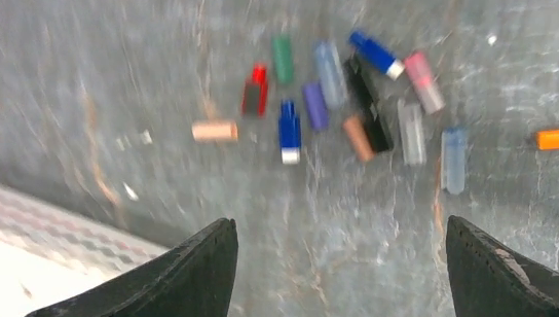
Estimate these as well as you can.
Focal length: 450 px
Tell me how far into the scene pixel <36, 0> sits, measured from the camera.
approx. 14.4 inches
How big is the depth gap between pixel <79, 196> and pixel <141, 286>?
approx. 11.5 inches
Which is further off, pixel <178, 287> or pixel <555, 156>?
pixel <555, 156>
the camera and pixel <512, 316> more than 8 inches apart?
no
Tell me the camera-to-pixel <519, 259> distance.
approx. 3.7 inches
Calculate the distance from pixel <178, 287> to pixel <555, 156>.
approx. 10.3 inches
